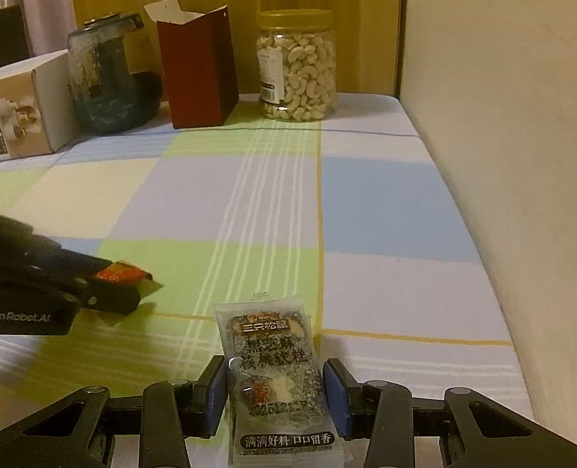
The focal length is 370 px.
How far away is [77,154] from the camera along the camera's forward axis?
1.455 feet

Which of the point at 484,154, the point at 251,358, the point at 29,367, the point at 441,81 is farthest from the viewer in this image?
the point at 441,81

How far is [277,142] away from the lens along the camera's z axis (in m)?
0.413

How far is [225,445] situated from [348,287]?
0.408ft

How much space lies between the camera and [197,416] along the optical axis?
0.086m

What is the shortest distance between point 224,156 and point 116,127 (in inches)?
7.67

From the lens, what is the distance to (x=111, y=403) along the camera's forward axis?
0.263ft

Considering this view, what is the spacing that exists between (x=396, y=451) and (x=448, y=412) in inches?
0.89

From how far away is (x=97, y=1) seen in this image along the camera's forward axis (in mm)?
466

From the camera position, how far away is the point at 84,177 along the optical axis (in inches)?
15.05

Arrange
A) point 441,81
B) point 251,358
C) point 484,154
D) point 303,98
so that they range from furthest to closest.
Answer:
point 303,98
point 441,81
point 484,154
point 251,358

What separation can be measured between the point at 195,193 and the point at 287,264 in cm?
12.9

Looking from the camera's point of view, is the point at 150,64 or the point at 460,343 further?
the point at 150,64

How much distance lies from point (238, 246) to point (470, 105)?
227 millimetres

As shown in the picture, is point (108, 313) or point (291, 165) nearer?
point (108, 313)

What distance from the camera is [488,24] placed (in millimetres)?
229

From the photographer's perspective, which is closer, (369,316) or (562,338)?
(562,338)

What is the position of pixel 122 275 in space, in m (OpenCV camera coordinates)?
(-0.106, 0.025, 0.226)

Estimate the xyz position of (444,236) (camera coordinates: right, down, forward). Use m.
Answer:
(0.119, 0.000, 0.273)

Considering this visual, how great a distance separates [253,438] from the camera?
4.43 inches

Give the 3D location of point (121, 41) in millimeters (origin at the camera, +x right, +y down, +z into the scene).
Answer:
(-211, -257, 417)

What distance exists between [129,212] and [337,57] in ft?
1.263

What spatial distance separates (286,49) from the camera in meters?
0.410
